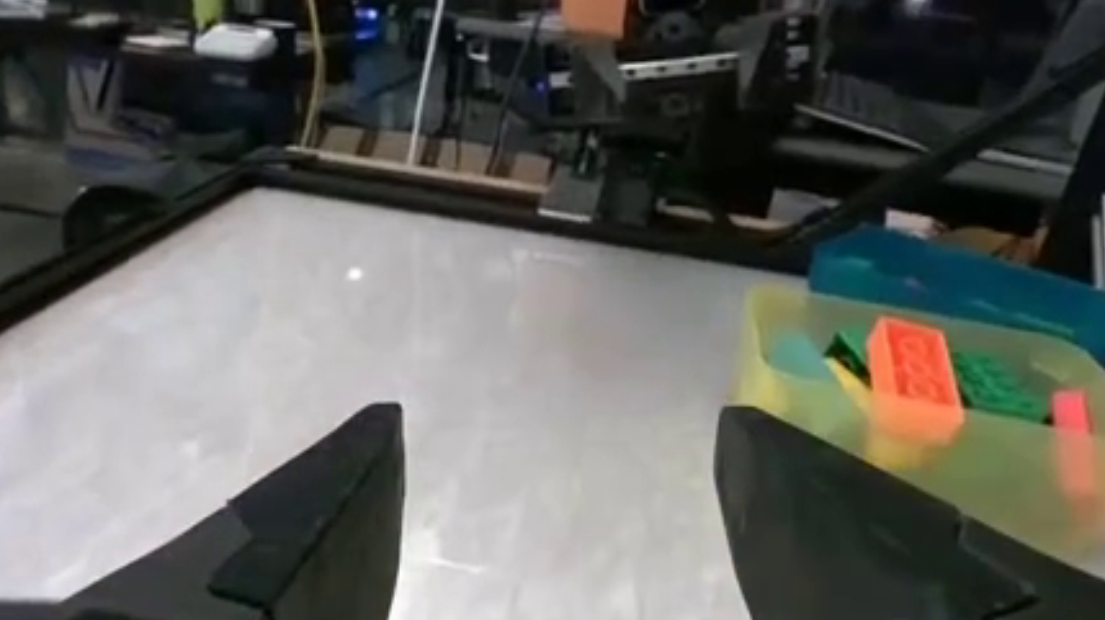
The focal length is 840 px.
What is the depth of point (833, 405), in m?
0.397
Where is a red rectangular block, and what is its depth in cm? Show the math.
Pixel: (913, 376)
Edge pixels: (870, 384), (955, 376)
Span in the image = √((955 - 870)² + (384 - 376)²) = 85 px
Actual span ≈ 4.2 cm
Depth = focal length · actual span / span in the image = 840 · 4.2 / 85 = 41.5 cm
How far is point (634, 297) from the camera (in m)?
0.620
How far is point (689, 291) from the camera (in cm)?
64.1
